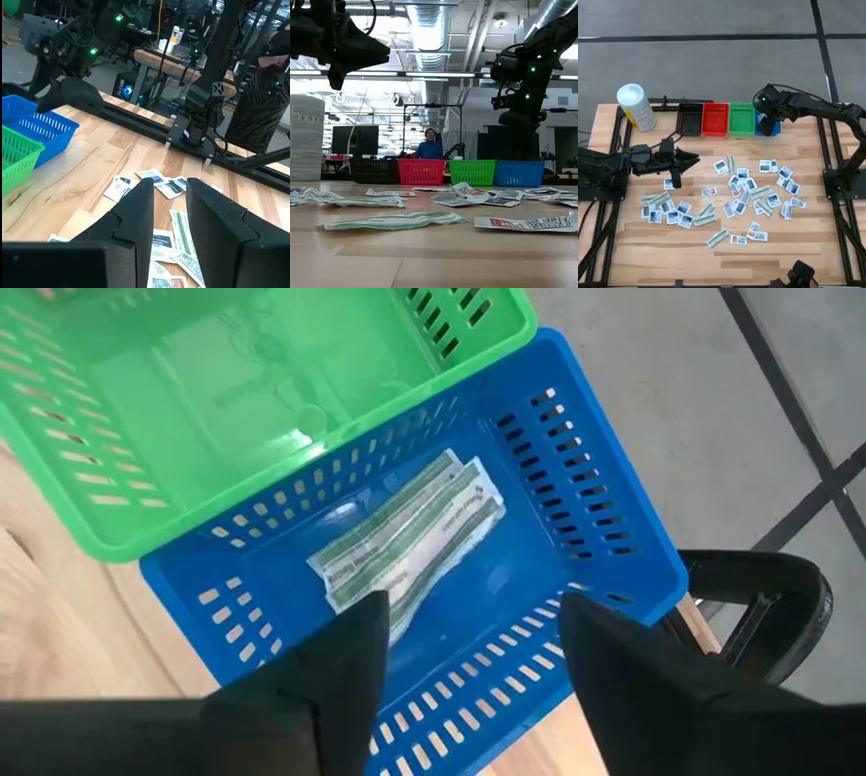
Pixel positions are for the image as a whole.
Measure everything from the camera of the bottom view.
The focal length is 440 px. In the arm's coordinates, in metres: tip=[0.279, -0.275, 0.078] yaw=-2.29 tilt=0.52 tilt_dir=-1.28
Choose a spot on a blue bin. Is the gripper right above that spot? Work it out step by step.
Blue bin: pixel (595, 545)
Where the gripper would land: (405, 592)
Gap right in the picture ~ 0.077 m
Gap up in the picture ~ 0.020 m
Picture right, in the arm's axes = (cos(yaw), sin(yaw)) = (cos(-2.29), sin(-2.29)) = (-0.659, -0.752)
Picture up, in the arm's axes = (-sin(yaw), cos(yaw)) = (0.752, -0.659)
Move = gap right * picture right + gap up * picture up = 0.077 * (-0.659, -0.752) + 0.020 * (0.752, -0.659) = (-0.036, -0.071) m
New position = tip + move = (0.279, -0.275) + (-0.036, -0.071) = (0.243, -0.346) m
Distance to move = sqrt((-0.036)**2 + (-0.071)**2) = 0.080 m
Lined up (within 0.02 m)? 0.080 >= 0.02, so no
